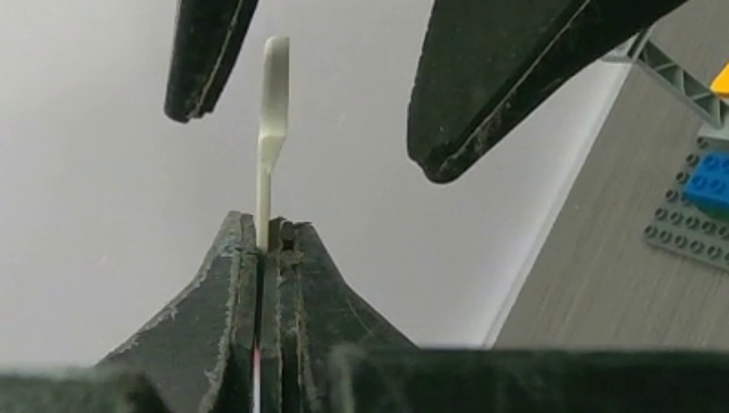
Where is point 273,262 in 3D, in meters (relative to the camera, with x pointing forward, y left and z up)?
(0.116, 0.014, -0.008)

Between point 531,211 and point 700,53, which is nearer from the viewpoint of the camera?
point 700,53

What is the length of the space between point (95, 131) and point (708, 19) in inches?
21.12

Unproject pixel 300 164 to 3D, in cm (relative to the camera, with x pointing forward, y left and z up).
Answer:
(68.8, 5.7, 3.7)

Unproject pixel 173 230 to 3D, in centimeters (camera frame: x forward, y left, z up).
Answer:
(64.2, 15.8, -1.9)

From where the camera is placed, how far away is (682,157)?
649 mm

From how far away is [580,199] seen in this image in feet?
2.40

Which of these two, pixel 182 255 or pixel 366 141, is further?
pixel 366 141

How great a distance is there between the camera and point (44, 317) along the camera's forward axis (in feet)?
2.00

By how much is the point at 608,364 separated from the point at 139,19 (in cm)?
62.9

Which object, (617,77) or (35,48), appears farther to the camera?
(617,77)

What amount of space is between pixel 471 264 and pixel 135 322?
0.31 meters

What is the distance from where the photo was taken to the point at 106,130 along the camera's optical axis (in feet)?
2.01

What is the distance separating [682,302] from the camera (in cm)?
57.7

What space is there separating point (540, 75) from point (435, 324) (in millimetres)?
657

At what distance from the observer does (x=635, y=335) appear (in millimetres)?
599

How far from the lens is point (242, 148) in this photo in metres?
0.66

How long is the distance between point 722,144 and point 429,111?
511 mm

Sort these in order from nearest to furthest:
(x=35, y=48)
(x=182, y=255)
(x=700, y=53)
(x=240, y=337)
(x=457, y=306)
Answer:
1. (x=240, y=337)
2. (x=35, y=48)
3. (x=182, y=255)
4. (x=700, y=53)
5. (x=457, y=306)

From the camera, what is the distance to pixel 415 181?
729 mm

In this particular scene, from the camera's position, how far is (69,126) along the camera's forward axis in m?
0.60

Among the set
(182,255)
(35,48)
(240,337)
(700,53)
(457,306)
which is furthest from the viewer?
(457,306)

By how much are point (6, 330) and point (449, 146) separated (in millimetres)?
575
